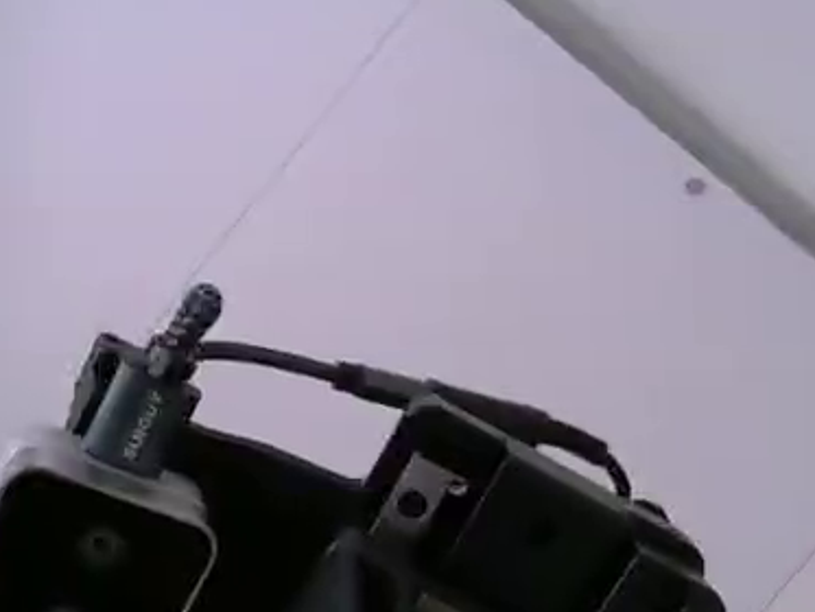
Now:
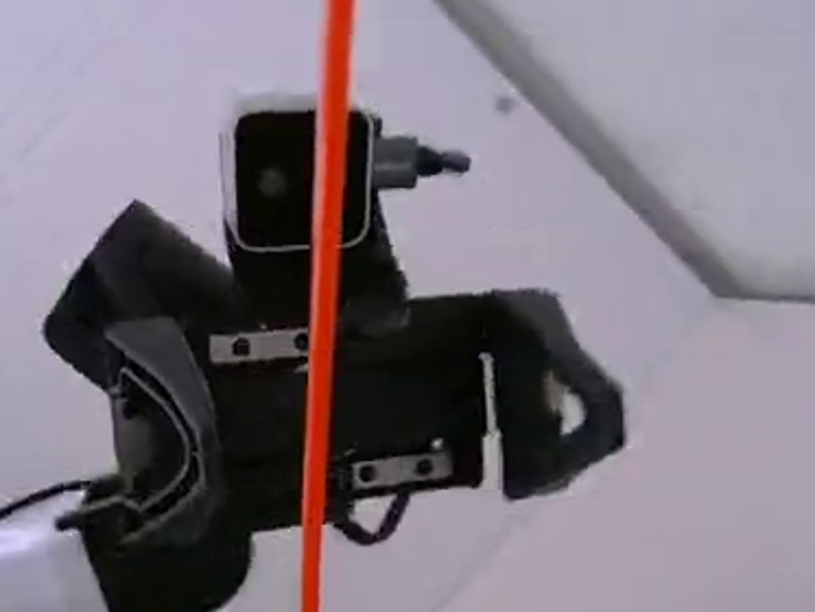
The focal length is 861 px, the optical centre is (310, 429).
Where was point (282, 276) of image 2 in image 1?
moved
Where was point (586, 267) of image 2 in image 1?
[800, 354]
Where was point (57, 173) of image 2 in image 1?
[232, 286]
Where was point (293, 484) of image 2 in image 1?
moved
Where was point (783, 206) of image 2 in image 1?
out of view
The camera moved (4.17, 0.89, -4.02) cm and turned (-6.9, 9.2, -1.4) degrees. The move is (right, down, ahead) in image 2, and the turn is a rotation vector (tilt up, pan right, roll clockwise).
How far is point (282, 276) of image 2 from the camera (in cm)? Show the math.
Match in image 1: it moved, so can't triangulate
Estimated depth: about 27.0 cm
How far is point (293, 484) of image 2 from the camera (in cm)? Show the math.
Match in image 1: it moved, so can't triangulate
Estimated depth: about 27.3 cm
